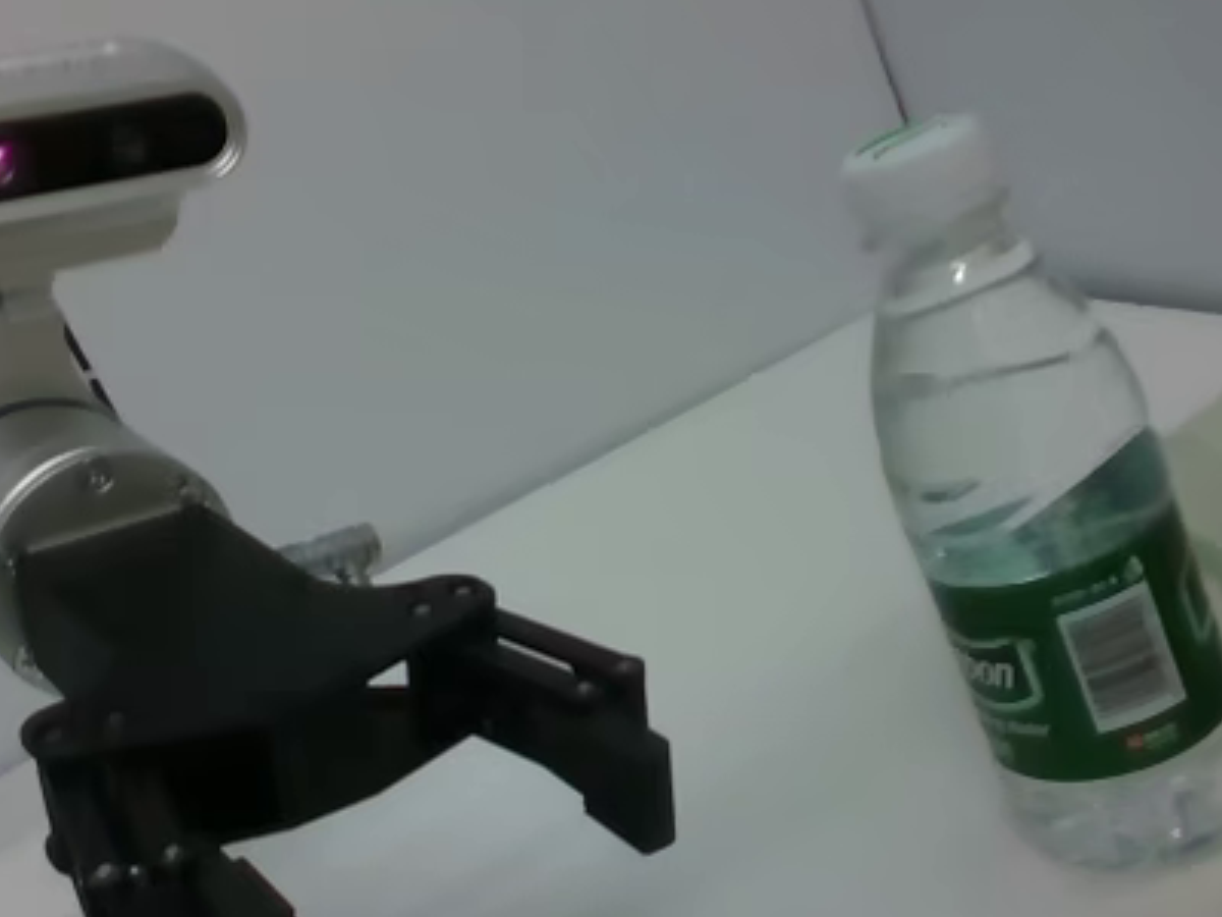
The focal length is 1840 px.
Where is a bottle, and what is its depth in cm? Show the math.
Location: (1061, 573)
Edge pixels: (905, 133), (1165, 861)
Span in pixels = sqrt((1165 - 905)**2 + (861 - 133)**2) = 773 px
Actual span ~ 17.9 cm
Depth = focal length * actual span / span in pixels = 1840 * 17.9 / 773 = 42.6 cm
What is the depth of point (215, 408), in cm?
83.5
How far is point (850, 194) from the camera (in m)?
0.393
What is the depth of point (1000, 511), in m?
0.397
